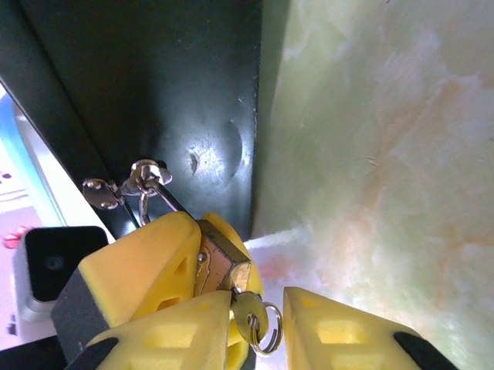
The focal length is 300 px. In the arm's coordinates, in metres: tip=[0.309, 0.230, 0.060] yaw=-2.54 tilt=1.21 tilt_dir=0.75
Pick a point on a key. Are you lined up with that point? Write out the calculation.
Key: at (248, 308)
Going straight down, the gripper lands at: (379, 257)
Error right in the picture: about 0.002 m
Error up in the picture: about 0.001 m
Picture right, in the arm's axes = (cos(yaw), sin(yaw)) = (cos(-2.54), sin(-2.54)) = (-0.824, -0.566)
Picture up, in the arm's axes = (-sin(yaw), cos(yaw)) = (0.566, -0.824)
Move = error right * picture right + error up * picture up = 0.002 * (-0.824, -0.566) + 0.001 * (0.566, -0.824) = (-0.001, -0.002) m
New position = tip + move = (0.309, 0.230) + (-0.001, -0.002) = (0.308, 0.228) m
Length of the move = sqrt((-0.001)^2 + (-0.002)^2) = 0.002 m
Lined up (within 0.02 m)? 0.002 < 0.02, so yes
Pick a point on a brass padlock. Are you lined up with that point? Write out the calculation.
Brass padlock: at (220, 261)
Going straight down, the gripper lands at: (379, 257)
Error right in the picture: about -0.009 m
Error up in the picture: about 0.011 m
Picture right, in the arm's axes = (cos(yaw), sin(yaw)) = (cos(-2.54), sin(-2.54)) = (-0.824, -0.566)
Picture up, in the arm's axes = (-sin(yaw), cos(yaw)) = (0.566, -0.824)
Move = error right * picture right + error up * picture up = -0.009 * (-0.824, -0.566) + 0.011 * (0.566, -0.824) = (0.014, -0.004) m
New position = tip + move = (0.309, 0.230) + (0.014, -0.004) = (0.323, 0.226) m
Length of the move = sqrt(0.014^2 + (-0.004)^2) = 0.015 m
Lined up (within 0.02 m)? 0.015 < 0.02, so yes
